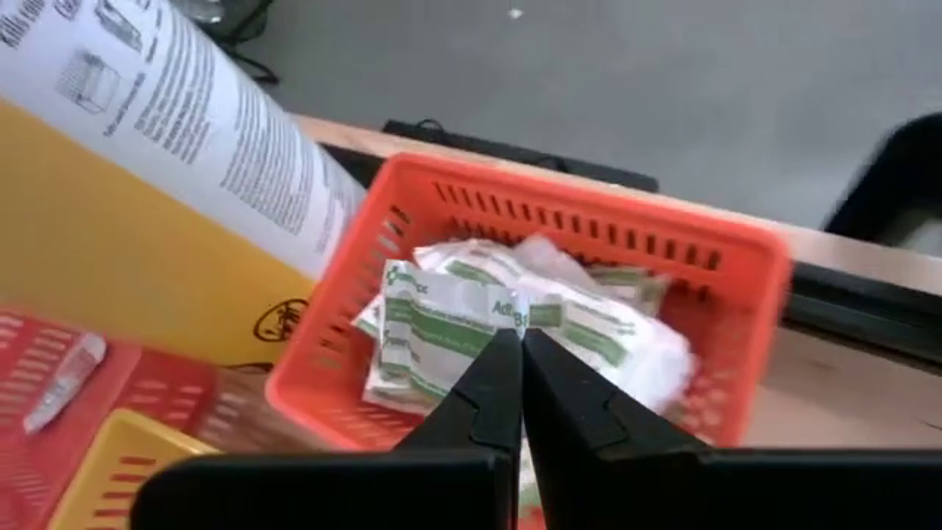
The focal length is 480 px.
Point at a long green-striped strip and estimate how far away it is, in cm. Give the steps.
Location: (583, 336)
Opposite edges: (564, 325), (622, 357)
Span in pixels = sqrt((622 - 564)^2 + (357 - 325)^2) = 66 px
True span ≈ 2.2 cm
Distance = focal length * true span / span in pixels = 480 * 2.2 / 66 = 16.0 cm
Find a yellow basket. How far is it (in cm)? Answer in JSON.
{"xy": [139, 446], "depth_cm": 20.3}
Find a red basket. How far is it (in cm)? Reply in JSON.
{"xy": [436, 199], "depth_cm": 21.2}
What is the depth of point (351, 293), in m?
0.20
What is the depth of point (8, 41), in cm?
9.5
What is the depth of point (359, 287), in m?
0.20
